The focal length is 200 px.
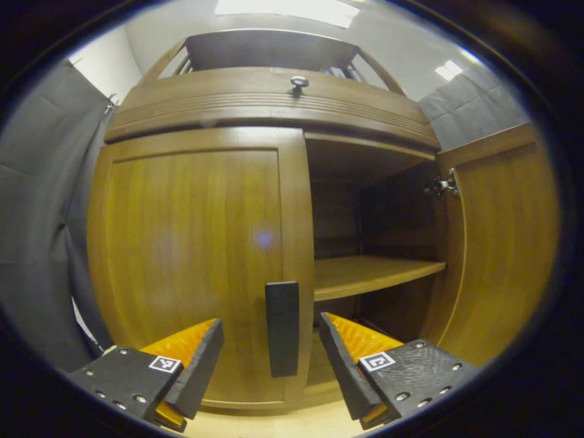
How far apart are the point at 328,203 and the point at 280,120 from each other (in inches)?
18.15

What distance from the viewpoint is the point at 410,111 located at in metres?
0.34

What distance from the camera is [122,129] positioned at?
0.19m

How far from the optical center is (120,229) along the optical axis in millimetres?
181

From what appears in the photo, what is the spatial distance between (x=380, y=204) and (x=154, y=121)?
0.63 metres

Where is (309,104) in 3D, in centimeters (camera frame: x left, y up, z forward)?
(-3.4, 21.1, 26.6)

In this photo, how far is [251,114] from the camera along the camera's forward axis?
0.24m

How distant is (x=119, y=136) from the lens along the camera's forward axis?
18.7cm

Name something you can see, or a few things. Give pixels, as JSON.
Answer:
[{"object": "metal hinge", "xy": [444, 185]}]

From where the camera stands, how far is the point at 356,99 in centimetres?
29.8

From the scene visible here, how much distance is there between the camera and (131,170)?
7.55 inches

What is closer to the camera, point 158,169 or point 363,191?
point 158,169

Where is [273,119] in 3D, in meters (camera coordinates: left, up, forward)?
(0.023, 0.165, 0.249)

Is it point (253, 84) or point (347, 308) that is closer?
point (253, 84)

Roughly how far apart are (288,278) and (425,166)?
0.43m

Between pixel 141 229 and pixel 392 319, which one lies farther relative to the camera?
pixel 392 319

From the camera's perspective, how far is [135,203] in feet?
0.63

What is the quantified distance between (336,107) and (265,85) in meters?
0.13
